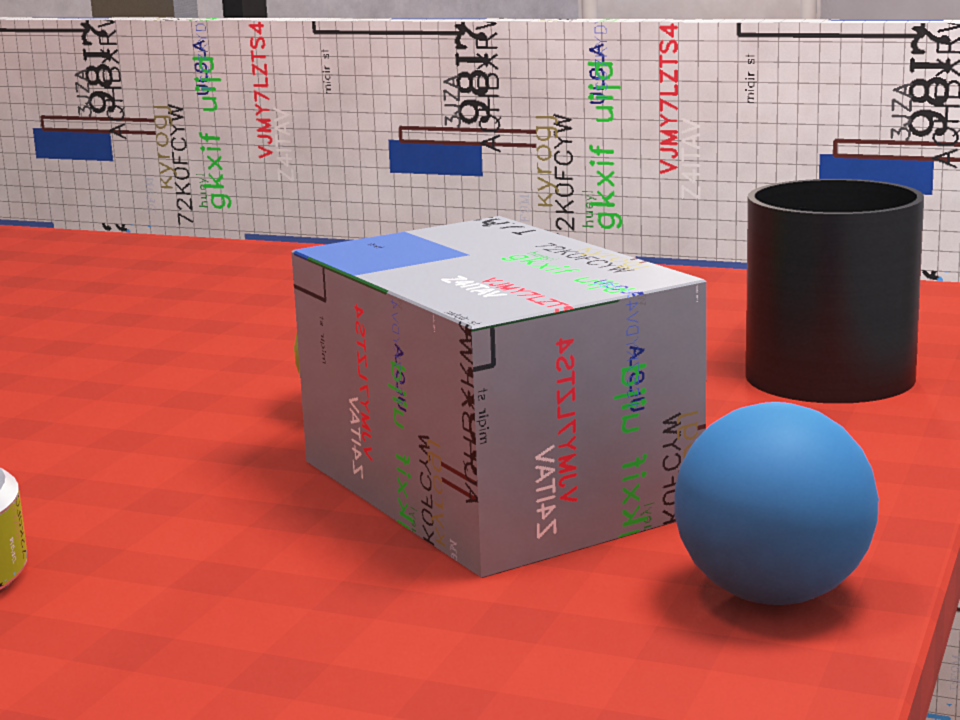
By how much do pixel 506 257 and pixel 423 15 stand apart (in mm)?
3671

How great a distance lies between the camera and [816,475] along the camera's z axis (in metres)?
0.515

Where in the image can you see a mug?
(833, 289)

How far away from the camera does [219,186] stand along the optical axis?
135.9 cm

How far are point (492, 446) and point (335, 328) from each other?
107 mm

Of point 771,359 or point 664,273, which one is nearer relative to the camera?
point 664,273

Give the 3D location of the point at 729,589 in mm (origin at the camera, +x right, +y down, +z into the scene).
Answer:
(81, 75, 537)

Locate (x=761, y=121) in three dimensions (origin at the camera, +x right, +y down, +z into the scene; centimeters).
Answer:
(20.1, -17.0, 117.3)

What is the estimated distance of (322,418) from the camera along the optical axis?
0.669 metres

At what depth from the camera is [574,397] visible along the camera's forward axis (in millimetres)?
578

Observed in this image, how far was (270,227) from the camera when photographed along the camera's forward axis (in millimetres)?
1352

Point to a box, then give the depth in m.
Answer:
[500, 385], 0.560 m

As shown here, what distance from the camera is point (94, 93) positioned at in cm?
137.9

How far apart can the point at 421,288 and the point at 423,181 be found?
0.698m

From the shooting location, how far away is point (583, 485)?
590 millimetres

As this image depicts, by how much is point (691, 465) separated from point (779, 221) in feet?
0.739

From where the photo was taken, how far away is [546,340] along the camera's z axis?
566 mm

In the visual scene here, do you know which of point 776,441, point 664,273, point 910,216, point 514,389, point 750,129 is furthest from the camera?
point 750,129

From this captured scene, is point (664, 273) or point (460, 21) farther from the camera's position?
point (460, 21)
